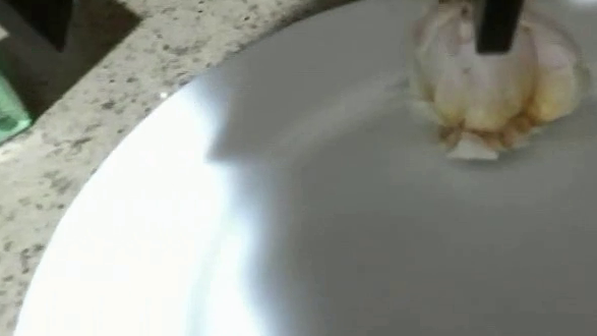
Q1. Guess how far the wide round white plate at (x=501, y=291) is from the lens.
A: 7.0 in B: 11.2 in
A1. A

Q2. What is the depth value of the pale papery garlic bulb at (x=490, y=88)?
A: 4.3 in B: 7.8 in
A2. B

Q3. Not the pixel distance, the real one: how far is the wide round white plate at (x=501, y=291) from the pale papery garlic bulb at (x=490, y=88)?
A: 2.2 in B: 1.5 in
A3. A

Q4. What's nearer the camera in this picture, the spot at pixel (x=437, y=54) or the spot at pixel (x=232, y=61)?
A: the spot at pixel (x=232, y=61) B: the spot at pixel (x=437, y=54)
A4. B

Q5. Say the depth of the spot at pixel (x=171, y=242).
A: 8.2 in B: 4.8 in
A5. A

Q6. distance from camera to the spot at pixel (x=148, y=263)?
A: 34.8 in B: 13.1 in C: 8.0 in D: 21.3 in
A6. C

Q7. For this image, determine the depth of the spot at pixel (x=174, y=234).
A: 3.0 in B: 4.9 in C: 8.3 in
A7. C

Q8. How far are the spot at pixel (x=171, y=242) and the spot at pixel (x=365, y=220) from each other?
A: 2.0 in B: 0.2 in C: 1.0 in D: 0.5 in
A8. A

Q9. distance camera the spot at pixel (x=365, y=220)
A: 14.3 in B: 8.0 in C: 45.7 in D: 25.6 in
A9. B

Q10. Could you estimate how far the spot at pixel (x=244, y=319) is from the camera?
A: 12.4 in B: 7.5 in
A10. B

